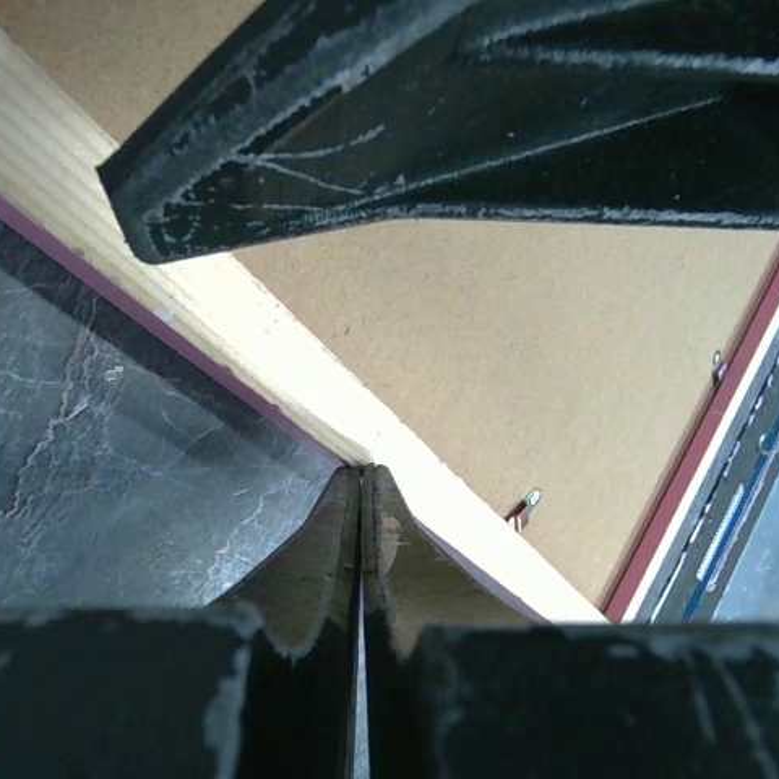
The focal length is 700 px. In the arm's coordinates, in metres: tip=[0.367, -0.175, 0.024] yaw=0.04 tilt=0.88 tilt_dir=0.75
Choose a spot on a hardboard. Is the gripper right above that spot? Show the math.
Hardboard: at (531, 333)
Going straight down, the gripper lands at: (308, 454)
Offset right in the picture ≈ 0.083 m
Offset up in the picture ≈ 0.014 m
Picture right, in the arm's axes = (cos(yaw), sin(yaw)) = (cos(0.04), sin(0.04)) = (0.999, 0.040)
Picture up, in the arm's axes = (-sin(yaw), cos(yaw)) = (-0.040, 0.999)
Move = offset right * picture right + offset up * picture up = 0.083 * (0.999, 0.040) + 0.014 * (-0.040, 0.999) = (0.082, 0.017) m
Target = tip + move = (0.367, -0.175) + (0.082, 0.017) = (0.449, -0.158) m
Distance to move = sqrt(0.082^2 + 0.017^2) = 0.084 m
Lined up (within 0.02 m)? 0.084 >= 0.02, so no
